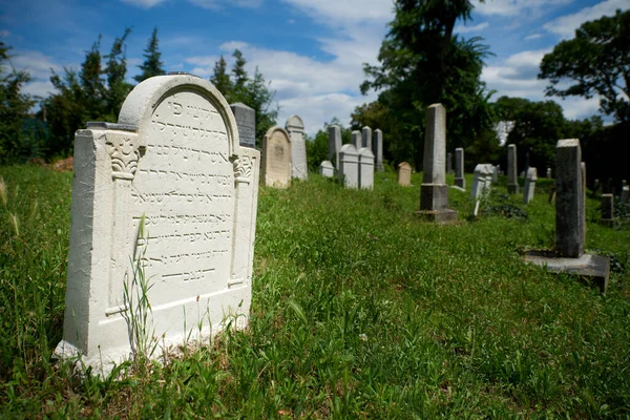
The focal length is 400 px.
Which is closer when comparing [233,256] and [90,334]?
[90,334]

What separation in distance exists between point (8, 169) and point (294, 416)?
415 inches

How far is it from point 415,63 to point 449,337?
92.1 ft

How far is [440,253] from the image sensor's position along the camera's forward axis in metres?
5.30

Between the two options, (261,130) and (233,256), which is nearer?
(233,256)

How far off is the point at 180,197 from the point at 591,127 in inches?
1844

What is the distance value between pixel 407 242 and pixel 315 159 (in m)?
13.4

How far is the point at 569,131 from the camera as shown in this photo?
43312mm

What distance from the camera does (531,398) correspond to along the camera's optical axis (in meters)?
2.50

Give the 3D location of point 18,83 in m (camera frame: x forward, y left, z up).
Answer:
(11.93, 8.81, 3.76)

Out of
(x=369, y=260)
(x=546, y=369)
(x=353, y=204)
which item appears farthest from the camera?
(x=353, y=204)

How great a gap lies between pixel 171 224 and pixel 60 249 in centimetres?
163

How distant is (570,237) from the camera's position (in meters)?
5.84

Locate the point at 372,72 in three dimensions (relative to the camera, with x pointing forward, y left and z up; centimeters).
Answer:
(3453, -492, 1178)

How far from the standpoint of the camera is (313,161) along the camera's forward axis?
60.3 feet

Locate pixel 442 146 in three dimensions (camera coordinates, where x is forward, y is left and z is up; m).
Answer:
(9.52, -3.03, 1.51)

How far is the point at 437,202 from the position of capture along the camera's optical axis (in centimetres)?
918

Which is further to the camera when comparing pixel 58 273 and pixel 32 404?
pixel 58 273

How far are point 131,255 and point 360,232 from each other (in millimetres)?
3622

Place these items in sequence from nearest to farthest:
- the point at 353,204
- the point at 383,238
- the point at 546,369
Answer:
the point at 546,369 → the point at 383,238 → the point at 353,204

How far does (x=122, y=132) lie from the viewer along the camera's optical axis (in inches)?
88.5

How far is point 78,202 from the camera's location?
2238 millimetres

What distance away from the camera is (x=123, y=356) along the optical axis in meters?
2.29
